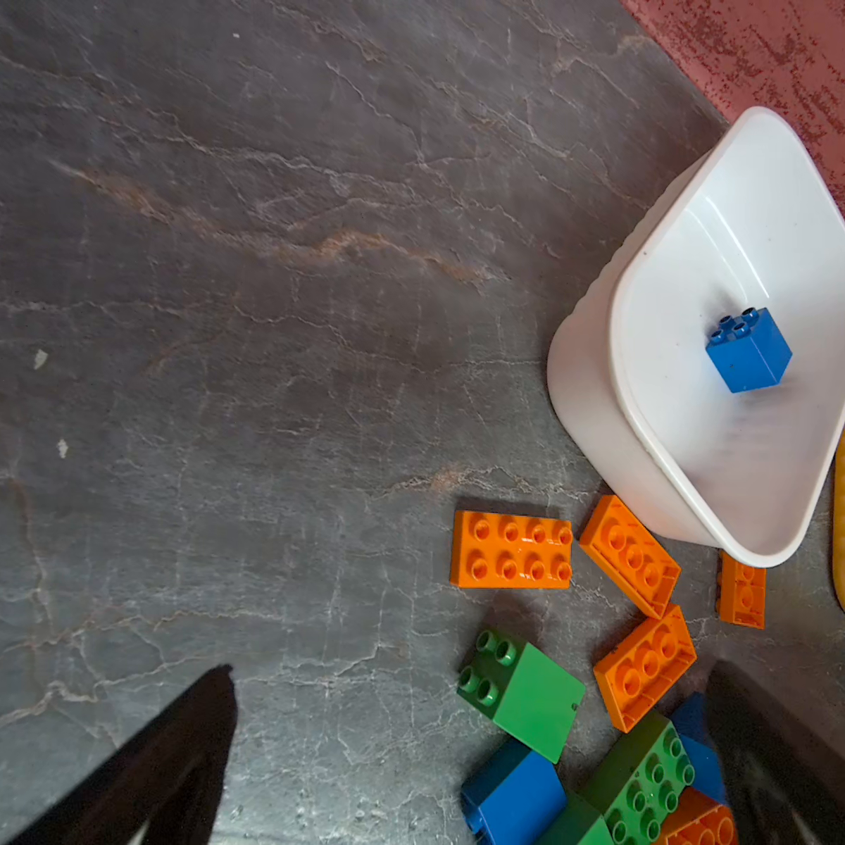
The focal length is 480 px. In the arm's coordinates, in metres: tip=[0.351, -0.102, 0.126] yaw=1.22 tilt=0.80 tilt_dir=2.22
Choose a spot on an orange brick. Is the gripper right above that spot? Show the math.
Orange brick: pixel (506, 550)
Spot straight below the gripper: (328, 602)
Offset right in the image ≈ 0.080 m
Offset up in the image ≈ 0.017 m
Image right, in the arm's axes = (cos(yaw), sin(yaw)) = (cos(1.22), sin(1.22)) = (0.344, 0.939)
Image up, in the arm's axes = (-sin(yaw), cos(yaw)) = (-0.939, 0.344)
Move = offset right × image right + offset up × image up = 0.080 × (0.344, 0.939) + 0.017 × (-0.939, 0.344) = (0.012, 0.081) m
New position = tip + move = (0.351, -0.102) + (0.012, 0.081) = (0.363, -0.021) m
Distance to move = √(0.012² + 0.081²) = 0.082 m
Lined up (within 0.02 m)? 0.082 ≥ 0.02, so no
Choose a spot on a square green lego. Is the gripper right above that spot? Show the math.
Square green lego: pixel (515, 684)
Spot straight below the gripper: (328, 602)
Offset right in the image ≈ 0.070 m
Offset up in the image ≈ -0.032 m
Image right, in the arm's axes = (cos(yaw), sin(yaw)) = (cos(1.22), sin(1.22)) = (0.344, 0.939)
Image up, in the arm's axes = (-sin(yaw), cos(yaw)) = (-0.939, 0.344)
Move = offset right × image right + offset up × image up = 0.070 × (0.344, 0.939) + (-0.032) × (-0.939, 0.344) = (0.054, 0.055) m
New position = tip + move = (0.351, -0.102) + (0.054, 0.055) = (0.405, -0.047) m
Distance to move = √(0.054² + 0.055²) = 0.077 m
Lined up (within 0.02 m)? 0.077 ≥ 0.02, so no
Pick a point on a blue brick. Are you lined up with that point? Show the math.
Blue brick: pixel (746, 347)
Spot straight below the gripper: (328, 602)
Offset right in the image ≈ 0.254 m
Offset up in the image ≈ 0.131 m
Image right, in the arm's axes = (cos(yaw), sin(yaw)) = (cos(1.22), sin(1.22)) = (0.344, 0.939)
Image up, in the arm's axes = (-sin(yaw), cos(yaw)) = (-0.939, 0.344)
Move = offset right × image right + offset up × image up = 0.254 × (0.344, 0.939) + 0.131 × (-0.939, 0.344) = (-0.036, 0.284) m
New position = tip + move = (0.351, -0.102) + (-0.036, 0.284) = (0.315, 0.182) m
Distance to move = √((-0.036)² + 0.284²) = 0.286 m
Lined up (within 0.02 m)? 0.286 ≥ 0.02, so no
